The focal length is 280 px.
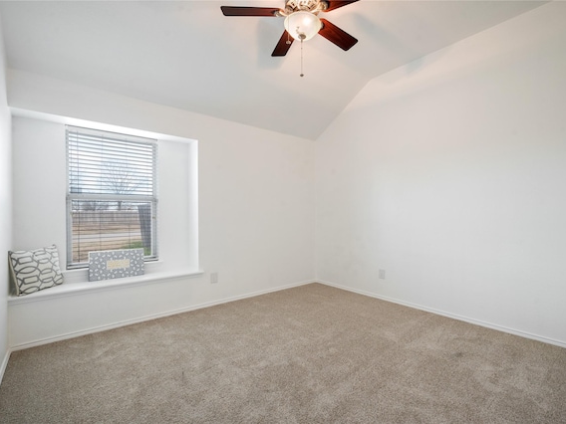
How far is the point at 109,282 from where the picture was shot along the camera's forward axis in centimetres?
299

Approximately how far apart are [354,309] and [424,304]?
84 cm

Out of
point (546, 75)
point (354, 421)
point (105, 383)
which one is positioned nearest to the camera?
point (354, 421)

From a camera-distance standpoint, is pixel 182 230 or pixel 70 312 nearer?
pixel 70 312

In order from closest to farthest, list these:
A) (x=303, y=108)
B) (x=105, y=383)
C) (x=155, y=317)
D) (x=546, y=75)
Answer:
(x=105, y=383) < (x=546, y=75) < (x=155, y=317) < (x=303, y=108)

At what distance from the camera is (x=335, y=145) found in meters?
4.41

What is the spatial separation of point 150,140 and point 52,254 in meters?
1.58

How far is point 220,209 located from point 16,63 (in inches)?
88.8

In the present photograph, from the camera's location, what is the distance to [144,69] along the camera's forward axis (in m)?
2.76

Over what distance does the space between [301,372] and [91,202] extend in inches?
110

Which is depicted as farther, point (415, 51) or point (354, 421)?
point (415, 51)

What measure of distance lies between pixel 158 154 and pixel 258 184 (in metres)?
1.33

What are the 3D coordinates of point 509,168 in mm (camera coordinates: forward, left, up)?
(2680, -2212, 422)

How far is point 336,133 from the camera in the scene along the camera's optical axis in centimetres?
439

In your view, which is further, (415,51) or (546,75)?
(415,51)

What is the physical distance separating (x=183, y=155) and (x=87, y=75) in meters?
1.28

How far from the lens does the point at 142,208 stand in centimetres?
350

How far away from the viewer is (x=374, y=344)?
8.07 ft

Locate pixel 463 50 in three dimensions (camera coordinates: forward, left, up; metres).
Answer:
(2.98, -1.95, 1.74)

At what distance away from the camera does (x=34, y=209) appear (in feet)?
9.24

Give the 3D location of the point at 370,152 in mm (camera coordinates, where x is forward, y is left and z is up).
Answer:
(3915, -1226, 829)

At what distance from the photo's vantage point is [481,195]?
287 centimetres

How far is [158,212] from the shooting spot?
3.56 metres
